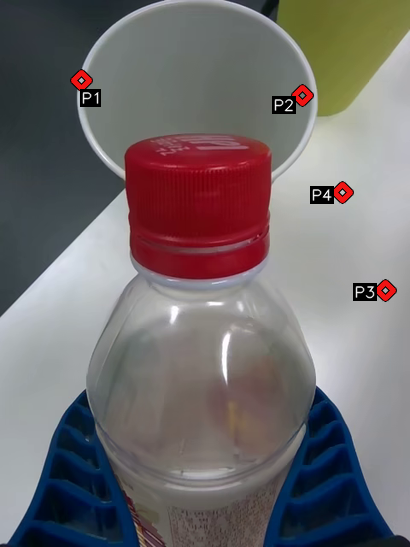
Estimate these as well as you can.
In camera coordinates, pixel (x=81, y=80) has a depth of 28.6 centimetres.
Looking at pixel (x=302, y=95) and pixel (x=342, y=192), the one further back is pixel (x=342, y=192).
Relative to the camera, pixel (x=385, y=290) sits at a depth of 48.8 centimetres.
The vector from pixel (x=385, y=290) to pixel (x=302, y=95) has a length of 31.5 centimetres.
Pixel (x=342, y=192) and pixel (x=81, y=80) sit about 40.1 centimetres from each other.
